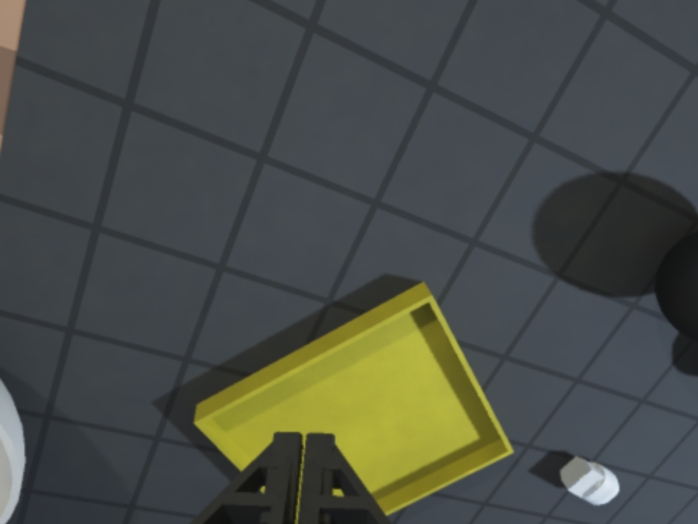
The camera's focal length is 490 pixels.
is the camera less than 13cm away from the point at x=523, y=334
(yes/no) No.
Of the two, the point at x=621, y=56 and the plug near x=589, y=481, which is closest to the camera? The point at x=621, y=56.
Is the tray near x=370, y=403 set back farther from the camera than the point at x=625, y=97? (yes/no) Yes.
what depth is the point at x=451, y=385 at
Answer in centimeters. 25.3cm.
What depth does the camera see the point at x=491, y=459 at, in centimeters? 26.8cm.
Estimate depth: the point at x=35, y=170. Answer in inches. 7.1in.
